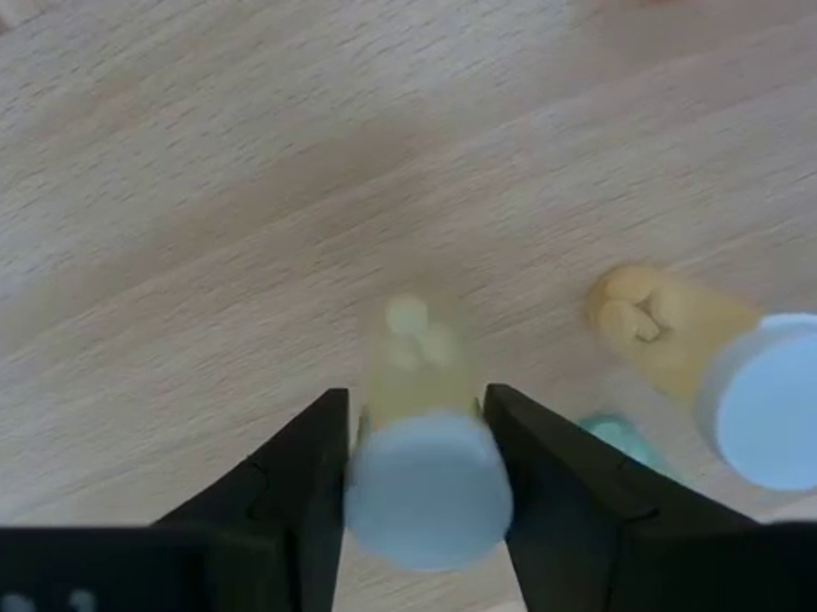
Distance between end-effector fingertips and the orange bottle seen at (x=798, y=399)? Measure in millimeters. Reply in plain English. The separation between the fingertips and the orange bottle seen at (x=798, y=399) measures 60 mm.
